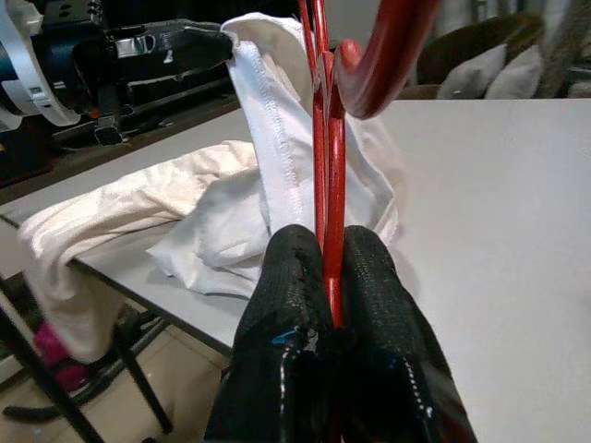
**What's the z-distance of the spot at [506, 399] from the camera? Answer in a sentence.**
The estimated depth of the spot at [506, 399] from the camera is 207 millimeters.

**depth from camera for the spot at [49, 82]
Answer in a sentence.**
Measured from the camera, the spot at [49, 82] is 228 millimeters away.

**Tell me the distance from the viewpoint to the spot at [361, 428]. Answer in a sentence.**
The distance between the lens and the spot at [361, 428] is 61 millimeters.

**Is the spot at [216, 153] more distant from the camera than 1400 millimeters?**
No

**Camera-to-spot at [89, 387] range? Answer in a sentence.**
Measured from the camera, the spot at [89, 387] is 1059 millimeters away.

